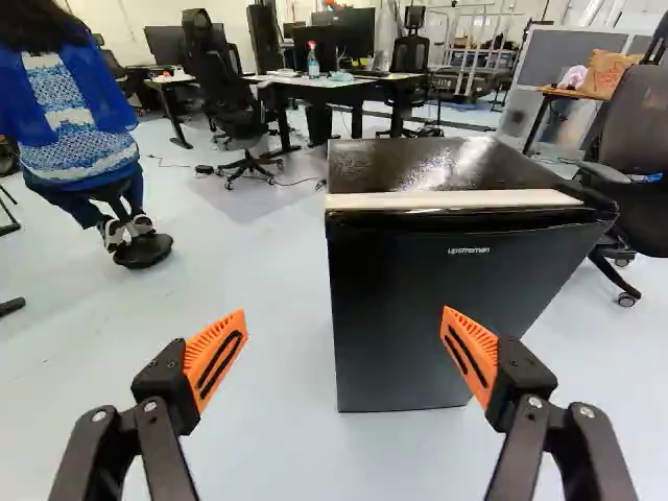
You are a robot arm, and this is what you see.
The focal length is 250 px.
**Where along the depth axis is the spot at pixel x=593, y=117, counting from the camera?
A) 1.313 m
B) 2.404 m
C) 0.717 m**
B

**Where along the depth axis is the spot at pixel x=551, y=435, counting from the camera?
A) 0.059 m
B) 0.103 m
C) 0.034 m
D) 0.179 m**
B

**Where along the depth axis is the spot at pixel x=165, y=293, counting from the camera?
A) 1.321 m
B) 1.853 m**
A

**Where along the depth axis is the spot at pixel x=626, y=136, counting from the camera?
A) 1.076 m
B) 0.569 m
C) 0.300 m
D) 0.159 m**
A

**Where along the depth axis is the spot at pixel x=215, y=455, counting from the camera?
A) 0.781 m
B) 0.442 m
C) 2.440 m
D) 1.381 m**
A

